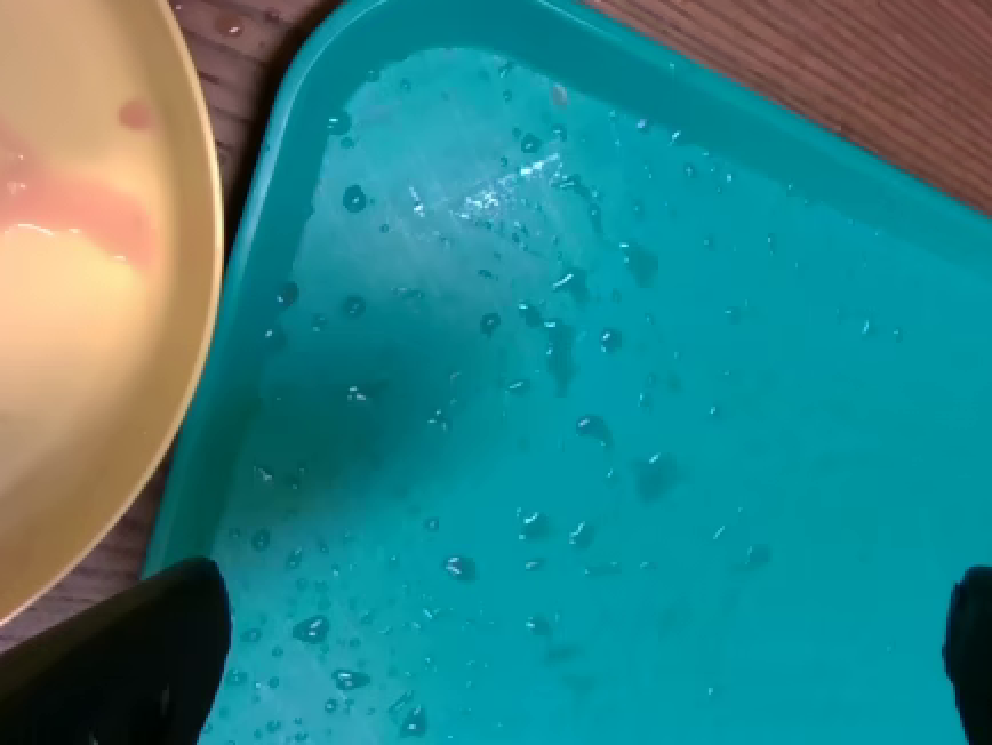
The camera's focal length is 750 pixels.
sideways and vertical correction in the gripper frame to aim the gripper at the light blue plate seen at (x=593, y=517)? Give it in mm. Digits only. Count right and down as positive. [2, 76]
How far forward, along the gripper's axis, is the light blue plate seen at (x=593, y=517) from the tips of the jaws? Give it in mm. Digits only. 107
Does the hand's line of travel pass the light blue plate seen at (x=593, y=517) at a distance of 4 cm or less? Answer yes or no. No
